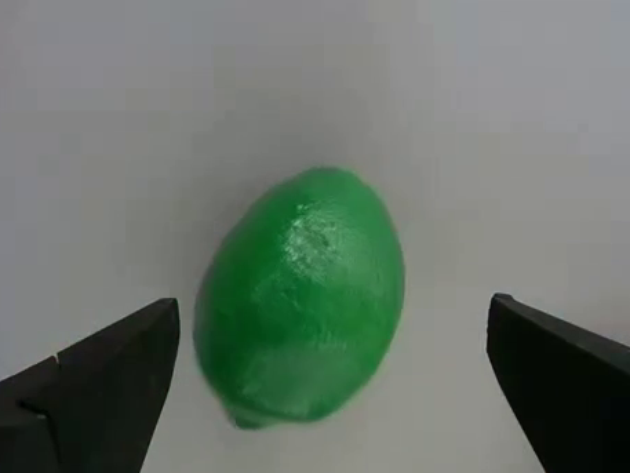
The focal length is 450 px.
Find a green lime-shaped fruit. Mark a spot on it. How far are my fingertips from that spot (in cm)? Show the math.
Where the fingertips would meet: at (342, 320), depth ≈ 10.9 cm
Green lime-shaped fruit: at (302, 293), depth ≈ 13.5 cm
Ahead = object depth - fingertip depth = 13.5 - 10.9 = 2.6 cm
Right of the fingertips ≈ -0.9 cm
Down from the fingertips ≈ -0.4 cm
Distance = sqrt(ahead^2 + right^2 + down^2) = sqrt(2.6^2 + (-0.9)^2 + (-0.4)^2) = 2.8 cm
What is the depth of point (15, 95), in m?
0.16
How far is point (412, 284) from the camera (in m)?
0.19
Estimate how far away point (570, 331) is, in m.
0.08
